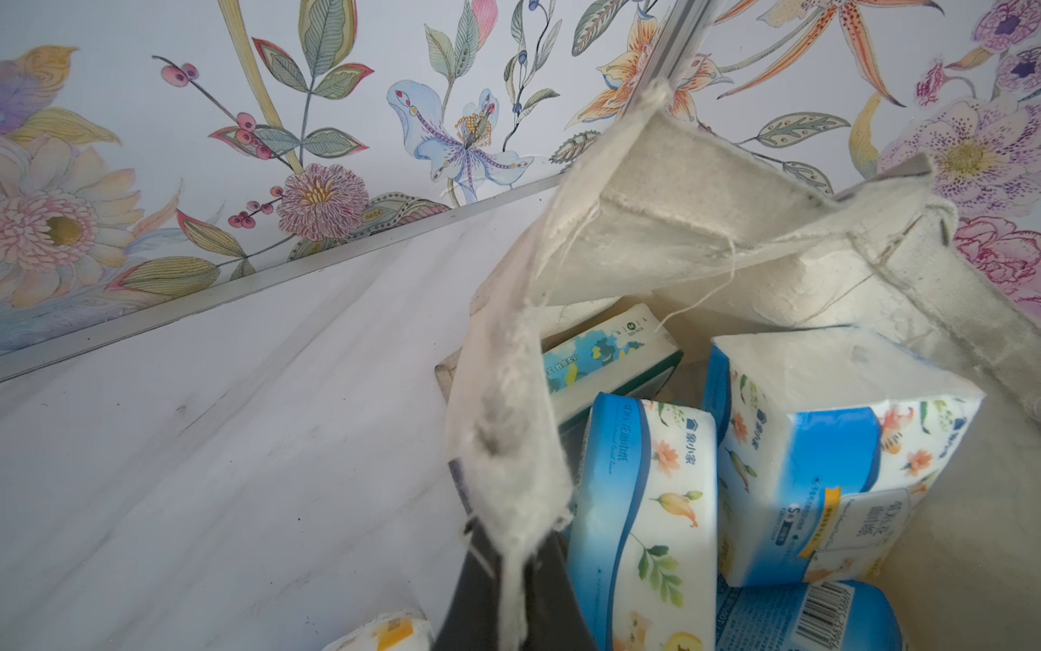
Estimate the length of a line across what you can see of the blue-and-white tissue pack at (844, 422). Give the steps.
Real size ≈ 14.0 cm
Opposite edges: (837, 327), (857, 577)
Apparent size = √((857 - 837)² + (577 - 327)²) = 251 px
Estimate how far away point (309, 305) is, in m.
0.346
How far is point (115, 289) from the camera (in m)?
0.302
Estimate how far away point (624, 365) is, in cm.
24.5
